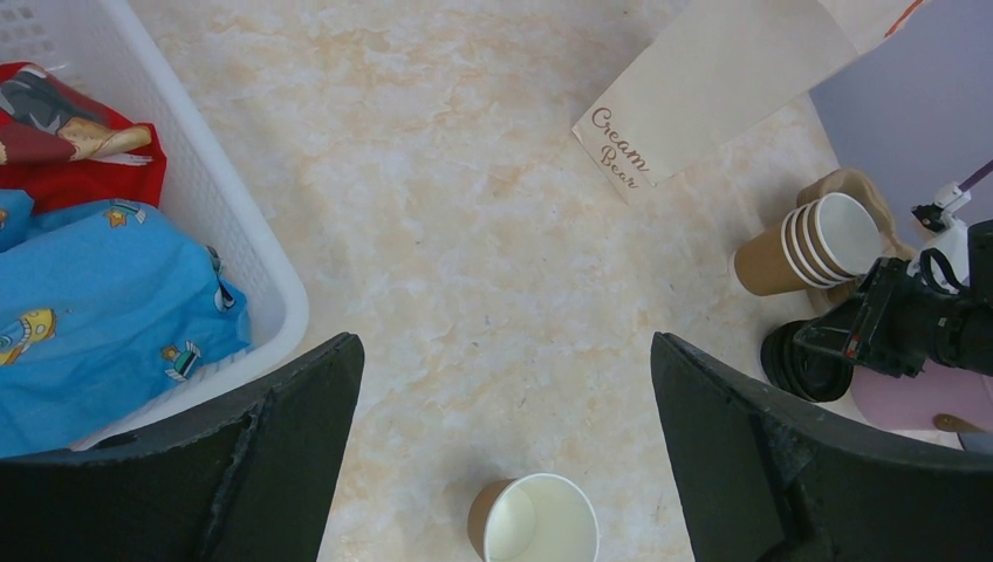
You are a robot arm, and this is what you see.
I need to center on the white basket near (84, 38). Shift left or right?
left

Side of the paper cup near (532, 518) with respect to the end effector: left or right?
right

Tell me the along-axis distance from the gripper's tips to the paper cup near (532, 518). (in cm) Roughly is fine.
5

how far ahead along the gripper direction is the white basket
(in cm) Roughly is fine.
30

